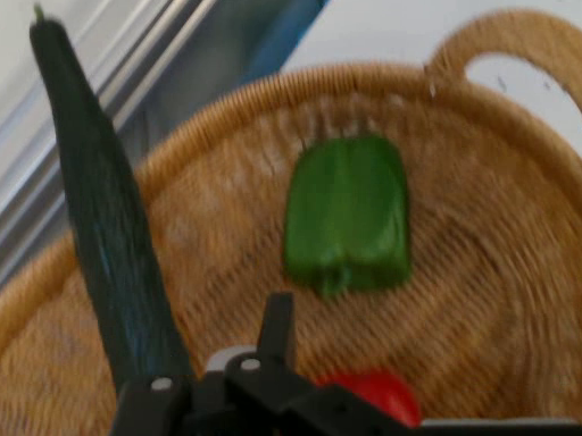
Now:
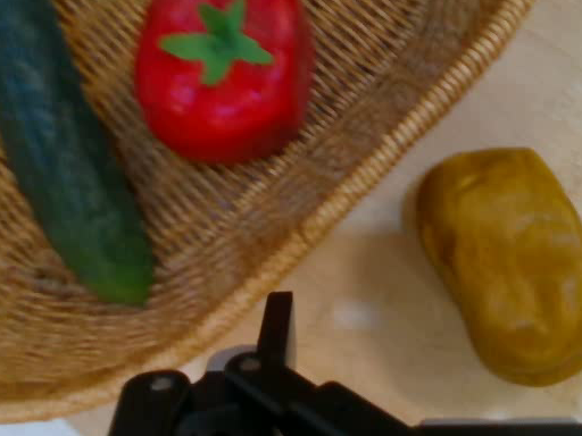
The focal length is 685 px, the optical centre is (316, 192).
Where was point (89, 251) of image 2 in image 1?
out of view
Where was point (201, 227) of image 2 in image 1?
out of view
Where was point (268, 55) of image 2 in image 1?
out of view
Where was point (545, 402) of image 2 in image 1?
out of view
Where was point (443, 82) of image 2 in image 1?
out of view
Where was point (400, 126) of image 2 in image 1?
out of view
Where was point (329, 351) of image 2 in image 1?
out of view
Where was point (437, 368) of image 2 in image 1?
out of view
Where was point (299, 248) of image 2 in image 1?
out of view
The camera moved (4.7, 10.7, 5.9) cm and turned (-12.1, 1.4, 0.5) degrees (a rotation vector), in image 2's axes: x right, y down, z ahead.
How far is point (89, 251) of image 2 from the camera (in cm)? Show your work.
Same point in image 1: out of view, so can't triangulate
Depth by eye: about 28.3 cm
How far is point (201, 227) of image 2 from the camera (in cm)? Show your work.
Same point in image 1: out of view, so can't triangulate
Depth by eye: about 31.5 cm
